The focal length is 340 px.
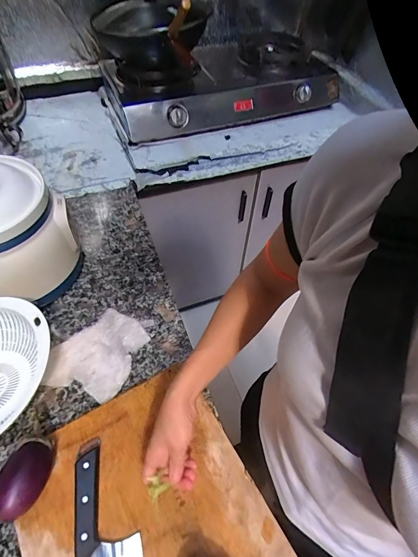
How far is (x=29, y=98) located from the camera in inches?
43.02

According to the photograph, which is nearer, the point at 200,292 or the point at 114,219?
the point at 114,219

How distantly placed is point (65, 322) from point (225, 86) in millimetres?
816

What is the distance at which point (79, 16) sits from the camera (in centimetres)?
107.2

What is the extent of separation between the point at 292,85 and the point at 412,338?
1039 millimetres

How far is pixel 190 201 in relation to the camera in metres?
1.002

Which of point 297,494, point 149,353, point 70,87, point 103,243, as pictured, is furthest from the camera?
point 70,87

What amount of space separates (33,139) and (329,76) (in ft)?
3.028

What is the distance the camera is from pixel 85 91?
3.782ft

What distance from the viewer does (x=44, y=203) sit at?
541 mm

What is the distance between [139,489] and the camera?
1.542ft

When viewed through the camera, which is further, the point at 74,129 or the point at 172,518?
the point at 74,129

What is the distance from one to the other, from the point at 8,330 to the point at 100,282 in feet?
0.606

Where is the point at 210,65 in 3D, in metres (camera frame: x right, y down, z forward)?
(0.005, -0.723, 1.138)

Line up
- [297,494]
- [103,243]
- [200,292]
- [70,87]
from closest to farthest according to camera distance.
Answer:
[297,494]
[103,243]
[70,87]
[200,292]

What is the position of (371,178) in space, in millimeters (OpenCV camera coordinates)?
(113, -69, 232)

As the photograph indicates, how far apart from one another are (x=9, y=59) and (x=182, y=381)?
115.5cm

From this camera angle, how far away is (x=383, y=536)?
312 millimetres

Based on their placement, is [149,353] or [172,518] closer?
[172,518]

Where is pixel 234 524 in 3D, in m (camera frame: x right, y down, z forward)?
(0.034, 0.327, 0.446)

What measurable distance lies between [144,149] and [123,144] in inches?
2.88

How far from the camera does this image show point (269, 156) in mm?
976

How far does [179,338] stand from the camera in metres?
0.623
